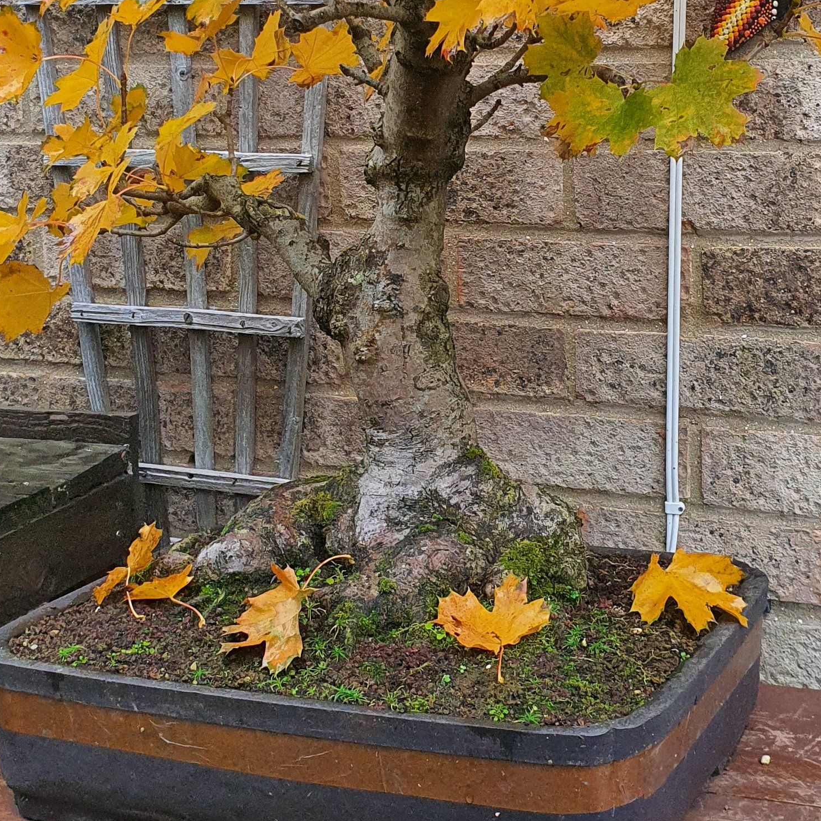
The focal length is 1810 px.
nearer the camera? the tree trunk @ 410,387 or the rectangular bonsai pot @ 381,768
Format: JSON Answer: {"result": "rectangular bonsai pot"}
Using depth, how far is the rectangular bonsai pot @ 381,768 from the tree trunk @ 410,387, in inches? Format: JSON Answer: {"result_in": 11.2}
